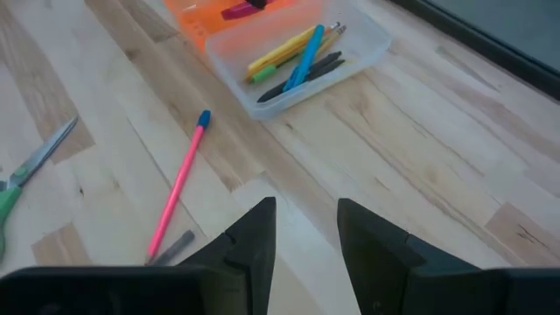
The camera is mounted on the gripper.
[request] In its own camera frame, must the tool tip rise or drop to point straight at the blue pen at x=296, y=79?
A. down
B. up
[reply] B
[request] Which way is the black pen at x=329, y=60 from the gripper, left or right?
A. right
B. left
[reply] A
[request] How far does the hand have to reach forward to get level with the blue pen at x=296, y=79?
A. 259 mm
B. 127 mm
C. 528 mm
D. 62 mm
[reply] A
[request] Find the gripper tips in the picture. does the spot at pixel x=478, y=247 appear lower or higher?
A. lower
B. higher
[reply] A
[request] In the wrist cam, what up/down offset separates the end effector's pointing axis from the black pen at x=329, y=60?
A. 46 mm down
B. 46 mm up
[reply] B
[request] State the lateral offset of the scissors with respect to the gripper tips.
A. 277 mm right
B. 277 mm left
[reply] B
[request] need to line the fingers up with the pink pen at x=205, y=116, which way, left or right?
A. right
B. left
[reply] B
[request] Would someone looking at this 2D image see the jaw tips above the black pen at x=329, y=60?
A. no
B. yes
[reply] A
